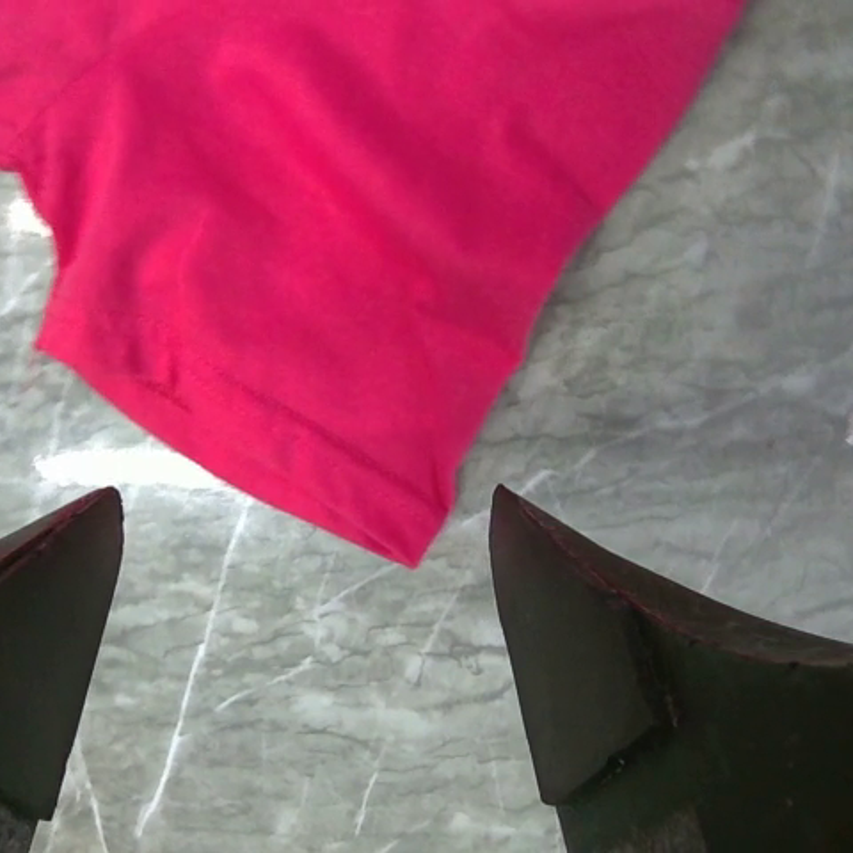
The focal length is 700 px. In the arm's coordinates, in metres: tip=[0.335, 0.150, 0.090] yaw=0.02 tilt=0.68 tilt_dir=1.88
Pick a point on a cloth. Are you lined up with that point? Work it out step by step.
Cloth: pixel (315, 205)
Going straight down, the gripper lands at: (367, 429)
Gap right in the image ~ -0.016 m
Gap up in the image ~ 0.067 m
Image right, in the arm's axes = (cos(yaw), sin(yaw)) = (cos(0.02), sin(0.02)) = (1.000, 0.020)
Image up, in the arm's axes = (-sin(yaw), cos(yaw)) = (-0.020, 1.000)
Move = gap right * image right + gap up * image up = -0.016 * (1.000, 0.020) + 0.067 * (-0.020, 1.000) = (-0.017, 0.067) m
Target = tip + move = (0.335, 0.150) + (-0.017, 0.067) = (0.318, 0.217) m
Length of the move = sqrt((-0.017)**2 + 0.067**2) = 0.069 m
Lined up (within 0.02 m)? 0.069 >= 0.02, so no
